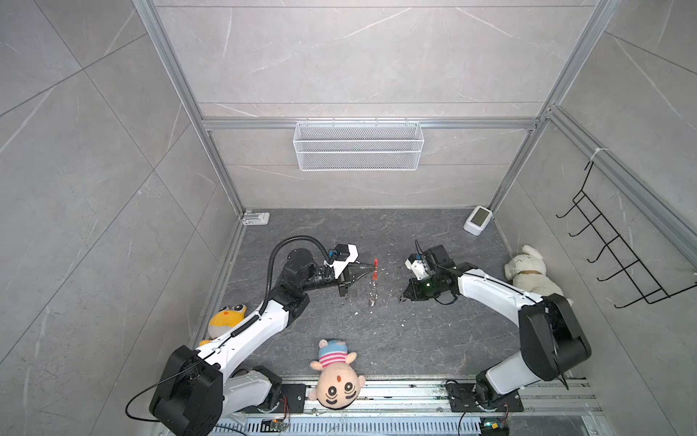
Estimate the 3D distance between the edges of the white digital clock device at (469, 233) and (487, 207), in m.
0.162
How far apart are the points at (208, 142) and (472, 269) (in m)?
0.982
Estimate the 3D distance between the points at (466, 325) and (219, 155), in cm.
110.8
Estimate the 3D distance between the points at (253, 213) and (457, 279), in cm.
94.0
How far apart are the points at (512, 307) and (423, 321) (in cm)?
42.8
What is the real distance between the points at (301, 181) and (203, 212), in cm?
40.4
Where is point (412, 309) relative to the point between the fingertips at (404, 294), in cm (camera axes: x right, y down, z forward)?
3.4, 5.6, 2.8
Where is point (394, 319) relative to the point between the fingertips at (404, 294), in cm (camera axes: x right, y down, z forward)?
-3.2, 8.7, 0.7
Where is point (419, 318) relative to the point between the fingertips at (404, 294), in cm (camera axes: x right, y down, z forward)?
5.3, 8.4, 1.1
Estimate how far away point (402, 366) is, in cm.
81.0
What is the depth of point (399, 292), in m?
0.968
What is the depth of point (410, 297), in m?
0.804
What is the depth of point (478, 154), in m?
1.061
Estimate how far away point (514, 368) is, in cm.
55.7
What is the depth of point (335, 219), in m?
1.203
